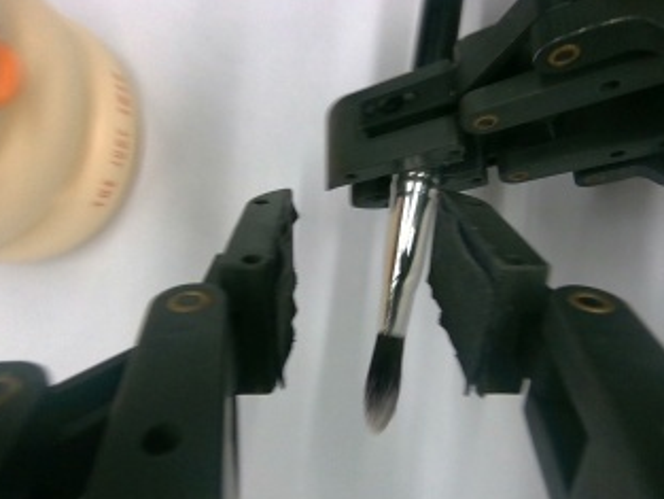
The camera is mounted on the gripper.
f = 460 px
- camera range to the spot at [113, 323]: 0.196 m.
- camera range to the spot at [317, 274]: 0.184 m.
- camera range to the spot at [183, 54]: 0.197 m.
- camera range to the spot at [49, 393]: 0.064 m.
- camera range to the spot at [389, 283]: 0.115 m.
